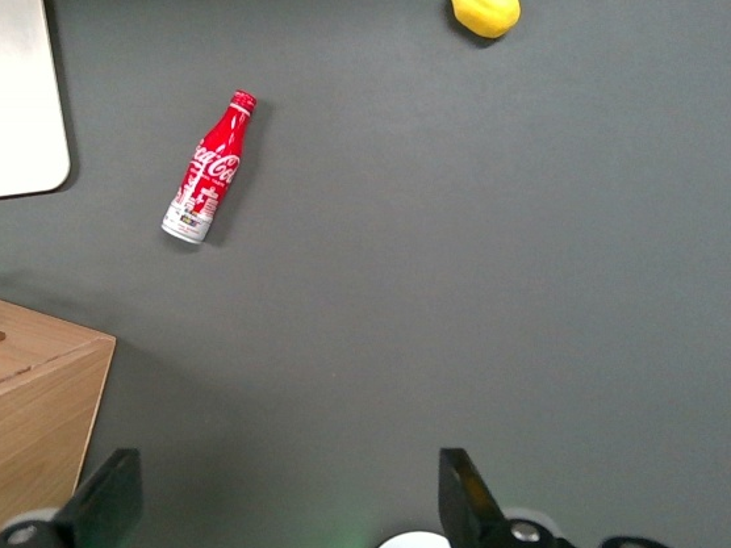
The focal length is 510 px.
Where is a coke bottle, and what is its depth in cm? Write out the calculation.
Position in the image: (214, 162)
Opposite edges: (180, 237), (247, 93)
Apparent span = sqrt((247 - 180)^2 + (237 - 93)^2) = 159 px
Real span ≈ 18.6 cm
Depth = focal length * real span / apparent span = 510 * 18.6 / 159 = 59.7 cm
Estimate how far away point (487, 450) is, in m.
0.647
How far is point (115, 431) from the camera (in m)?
0.660
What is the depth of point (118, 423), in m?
0.659
